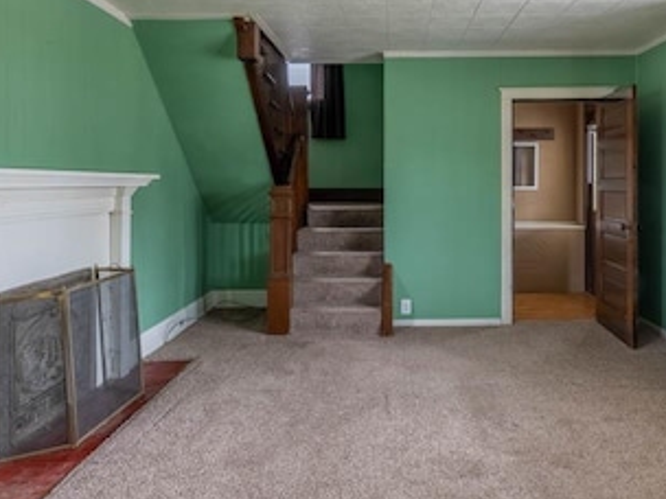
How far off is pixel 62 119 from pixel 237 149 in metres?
1.77

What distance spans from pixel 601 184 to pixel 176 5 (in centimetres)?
356

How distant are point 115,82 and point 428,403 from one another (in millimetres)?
2794

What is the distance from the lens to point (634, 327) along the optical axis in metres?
3.89

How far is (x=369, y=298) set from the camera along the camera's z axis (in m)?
4.73

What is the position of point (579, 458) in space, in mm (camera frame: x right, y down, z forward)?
(1122, 922, 2478)

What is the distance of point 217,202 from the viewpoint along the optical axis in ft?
17.7

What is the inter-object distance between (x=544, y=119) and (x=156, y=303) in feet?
15.6

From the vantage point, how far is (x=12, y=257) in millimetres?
2768

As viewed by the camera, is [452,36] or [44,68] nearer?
[44,68]

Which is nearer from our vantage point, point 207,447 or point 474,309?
point 207,447

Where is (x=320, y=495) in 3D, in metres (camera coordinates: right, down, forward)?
(-0.02, 0.95, 2.34)

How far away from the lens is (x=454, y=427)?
2858mm

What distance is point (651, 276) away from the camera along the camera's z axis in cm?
426

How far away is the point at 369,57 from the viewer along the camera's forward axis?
4.71m

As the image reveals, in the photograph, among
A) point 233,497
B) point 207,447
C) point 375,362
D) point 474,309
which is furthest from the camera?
point 474,309

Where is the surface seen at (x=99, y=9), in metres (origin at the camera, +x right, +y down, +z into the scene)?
(-1.40, -1.49, 3.39)

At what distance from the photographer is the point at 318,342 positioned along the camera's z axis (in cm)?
437

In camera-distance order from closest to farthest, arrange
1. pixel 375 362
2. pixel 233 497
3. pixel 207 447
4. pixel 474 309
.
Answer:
pixel 233 497, pixel 207 447, pixel 375 362, pixel 474 309

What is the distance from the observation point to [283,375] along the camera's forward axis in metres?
3.71

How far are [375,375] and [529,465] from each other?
4.34ft

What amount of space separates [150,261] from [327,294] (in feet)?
4.66
